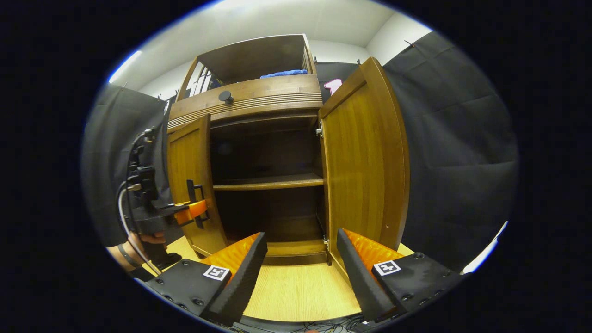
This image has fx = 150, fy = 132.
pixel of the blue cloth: <282, 73>
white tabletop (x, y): no white tabletop in this image
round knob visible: YES
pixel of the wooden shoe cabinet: <252, 99>
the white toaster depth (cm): not in this picture
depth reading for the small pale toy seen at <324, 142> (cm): not visible
